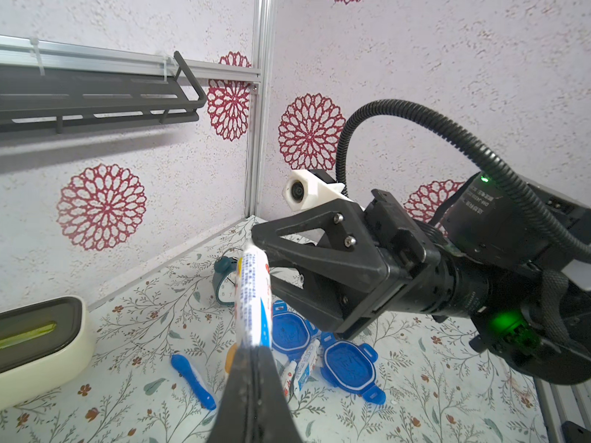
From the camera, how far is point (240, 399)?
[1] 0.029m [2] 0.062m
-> [2]
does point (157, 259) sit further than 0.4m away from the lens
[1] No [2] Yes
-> [2]
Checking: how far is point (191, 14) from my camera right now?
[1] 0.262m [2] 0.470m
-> [2]
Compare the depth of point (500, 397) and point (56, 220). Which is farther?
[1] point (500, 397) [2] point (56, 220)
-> [1]
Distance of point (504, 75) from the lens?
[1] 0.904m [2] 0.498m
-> [2]
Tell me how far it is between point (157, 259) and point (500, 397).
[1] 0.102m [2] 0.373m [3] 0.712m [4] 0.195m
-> [3]
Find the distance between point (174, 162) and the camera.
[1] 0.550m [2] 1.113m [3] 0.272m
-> [1]
